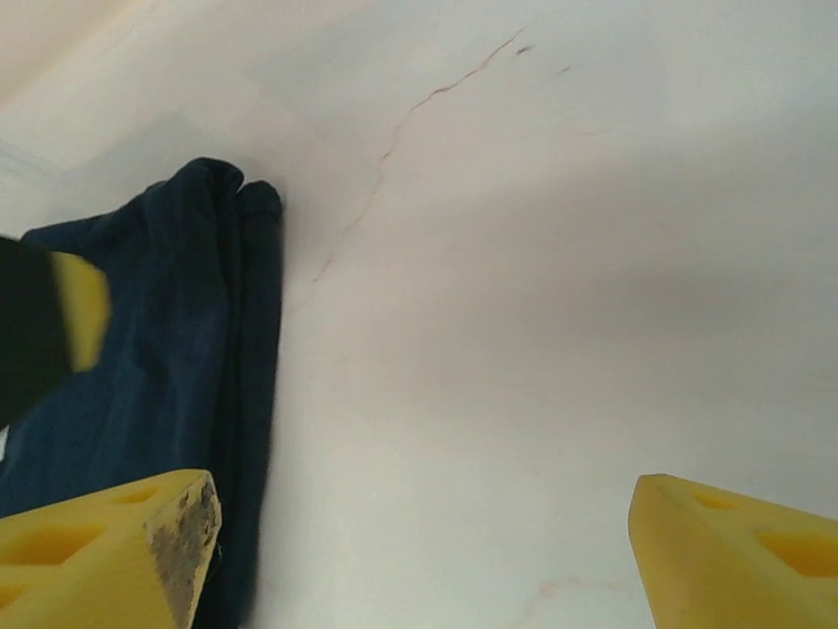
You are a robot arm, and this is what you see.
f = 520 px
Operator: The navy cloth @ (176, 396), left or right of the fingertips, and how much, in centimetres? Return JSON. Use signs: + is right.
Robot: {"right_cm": -11.0}
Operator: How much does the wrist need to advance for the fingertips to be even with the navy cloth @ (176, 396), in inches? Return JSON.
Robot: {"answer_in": 4.7}
